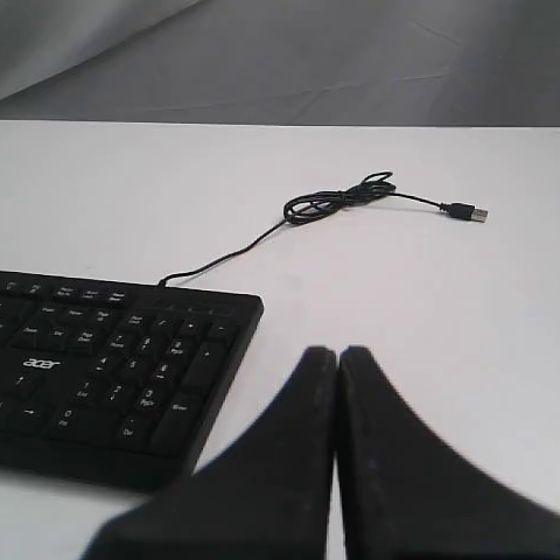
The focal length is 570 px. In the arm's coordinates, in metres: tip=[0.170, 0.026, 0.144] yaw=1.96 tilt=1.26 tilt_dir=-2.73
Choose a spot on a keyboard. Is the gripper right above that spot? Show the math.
Keyboard: pixel (86, 368)
Going straight down, the gripper lands: below the image
Error right in the image ≈ -0.147 m
Error up in the image ≈ 0.150 m
Image right, in the arm's axes = (cos(yaw), sin(yaw)) = (cos(1.96), sin(1.96)) = (-0.379, 0.925)
Image up, in the arm's axes = (-sin(yaw), cos(yaw)) = (-0.925, -0.379)
Move = error right × image right + error up × image up = -0.147 × (-0.379, 0.925) + 0.150 × (-0.925, -0.379) = (-0.083, -0.193) m
Goal = tip + move = (0.170, 0.026) + (-0.083, -0.193) = (0.087, -0.167) m
Distance to move = √((-0.083)² + (-0.193)²) = 0.210 m
Lined up (within 0.02 m)? 0.210 ≥ 0.02, so no
